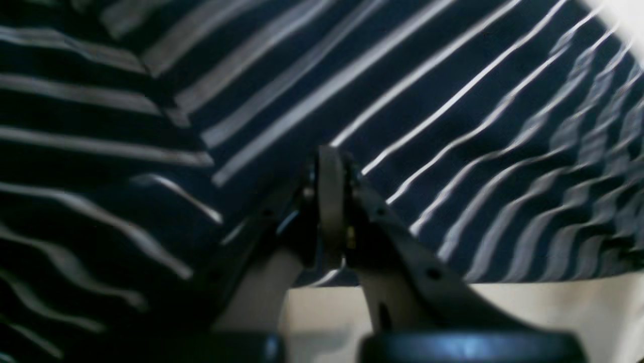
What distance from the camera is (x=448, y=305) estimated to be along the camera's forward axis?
2.12 inches

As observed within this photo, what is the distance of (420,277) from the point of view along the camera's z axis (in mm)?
61

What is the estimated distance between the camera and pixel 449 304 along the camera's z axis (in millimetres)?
54

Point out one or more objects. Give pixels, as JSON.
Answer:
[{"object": "striped cloth", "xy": [453, 101]}]

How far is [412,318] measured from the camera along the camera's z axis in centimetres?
6.1

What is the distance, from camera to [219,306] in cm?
5.4

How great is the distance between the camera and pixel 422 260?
2.58 inches
